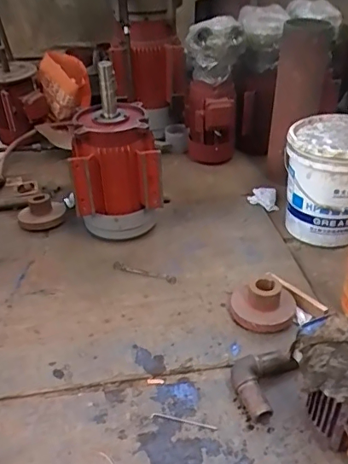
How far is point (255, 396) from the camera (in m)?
1.042
